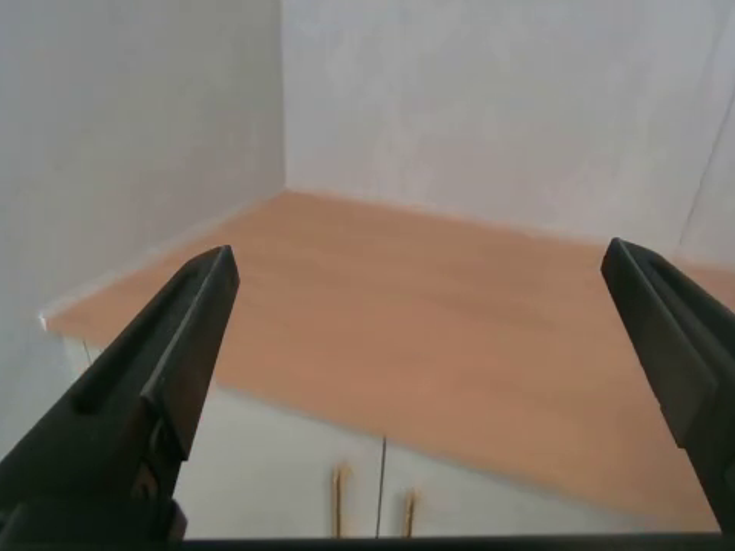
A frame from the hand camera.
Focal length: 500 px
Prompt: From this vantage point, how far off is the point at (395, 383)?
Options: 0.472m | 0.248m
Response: 0.472m

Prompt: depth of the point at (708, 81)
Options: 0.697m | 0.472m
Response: 0.697m

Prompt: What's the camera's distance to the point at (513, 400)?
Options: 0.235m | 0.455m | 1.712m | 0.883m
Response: 0.455m

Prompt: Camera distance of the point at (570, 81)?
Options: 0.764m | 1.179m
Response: 0.764m

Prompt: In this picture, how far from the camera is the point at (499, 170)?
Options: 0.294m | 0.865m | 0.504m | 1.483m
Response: 0.865m

